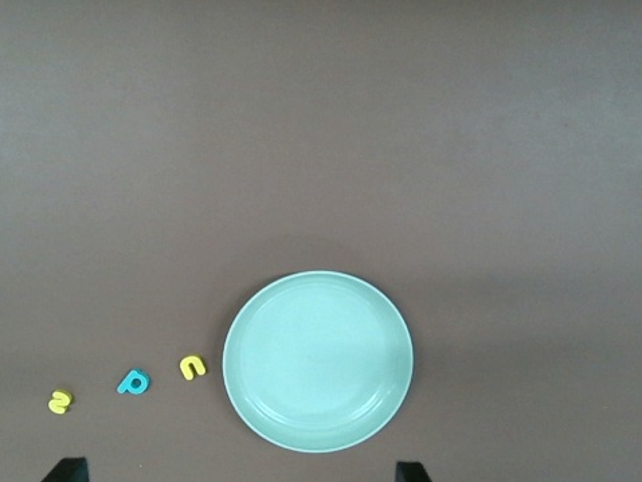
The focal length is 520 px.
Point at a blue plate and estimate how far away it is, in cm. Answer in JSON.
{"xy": [318, 348], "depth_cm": 55.8}
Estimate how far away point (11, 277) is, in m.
0.539
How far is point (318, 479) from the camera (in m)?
0.590
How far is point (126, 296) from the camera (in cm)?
54.6
